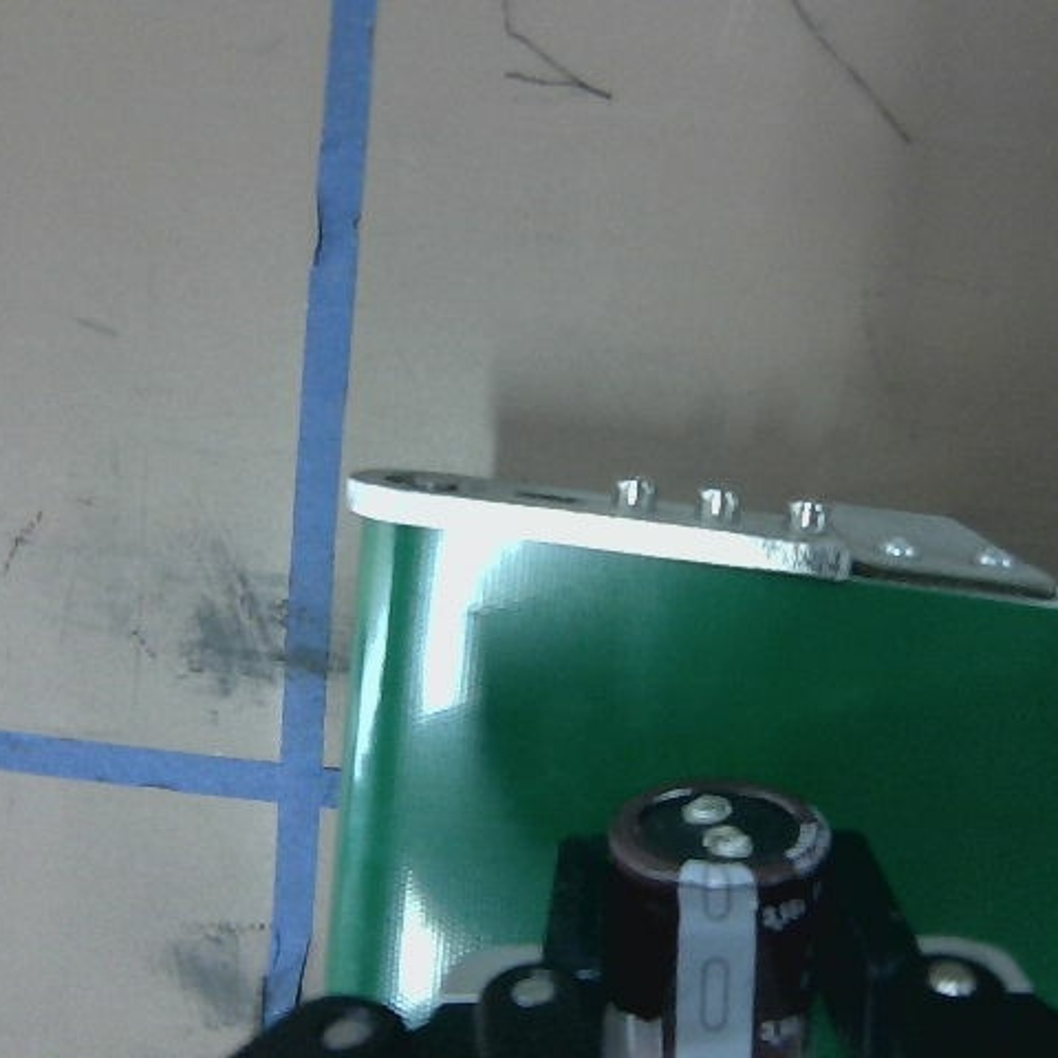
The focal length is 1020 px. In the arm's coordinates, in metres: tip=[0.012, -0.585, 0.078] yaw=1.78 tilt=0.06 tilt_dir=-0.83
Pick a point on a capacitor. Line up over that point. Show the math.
Capacitor: pixel (715, 860)
Where the gripper would land: (708, 898)
Gap right in the image ≈ 0.000 m
Gap up in the image ≈ 0.019 m
Image right, in the arm's axes = (cos(yaw), sin(yaw)) = (cos(1.78), sin(1.78)) = (-0.208, 0.978)
Image up, in the arm's axes = (-sin(yaw), cos(yaw)) = (-0.978, -0.208)
Move = gap right · image right + gap up · image up = 0.000 · (-0.208, 0.978) + 0.019 · (-0.978, -0.208) = (-0.019, -0.004) m
Goal = tip + move = (0.012, -0.585) + (-0.019, -0.004) = (-0.007, -0.589) m
Length of the move = √((-0.019)² + (-0.004)²) = 0.019 m
Already lined up (within 0.02 m)? 0.019 < 0.02, so yes
